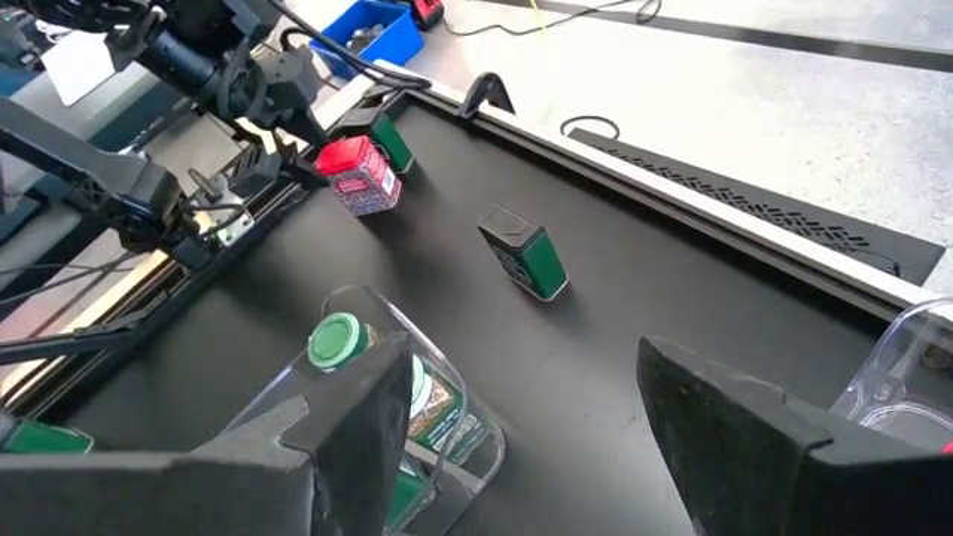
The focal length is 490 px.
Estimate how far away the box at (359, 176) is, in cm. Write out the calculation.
True span ≈ 9.8 cm
Opposite edges: (334, 142), (385, 210)
Span in the image = √((385 - 334)² + (210 - 142)²) = 85 px
Distance from the camera = focal length × true span / span in the image = 490 × 9.8 / 85 = 56.5 cm
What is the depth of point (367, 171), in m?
0.533
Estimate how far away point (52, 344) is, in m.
0.574
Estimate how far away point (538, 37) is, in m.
2.163
